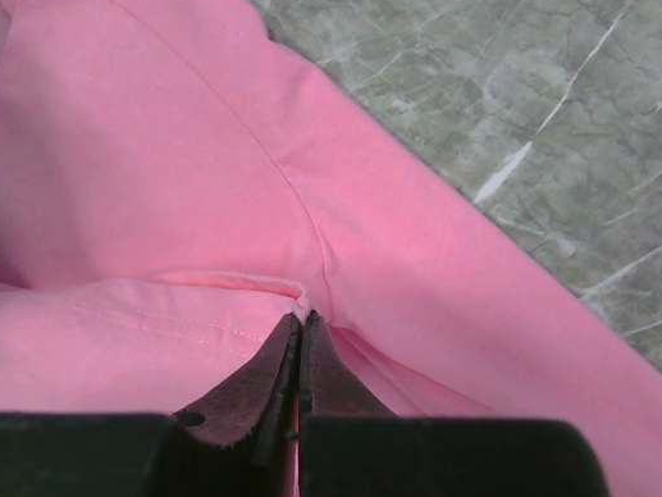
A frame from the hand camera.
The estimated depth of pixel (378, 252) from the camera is 207 mm.
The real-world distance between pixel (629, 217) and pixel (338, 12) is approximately 149 mm.
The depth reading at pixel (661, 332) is 201 mm.
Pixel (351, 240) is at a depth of 209 mm.
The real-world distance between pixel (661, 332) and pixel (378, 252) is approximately 117 mm.
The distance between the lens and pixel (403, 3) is 219 mm.
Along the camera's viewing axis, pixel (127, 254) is 222 mm out.
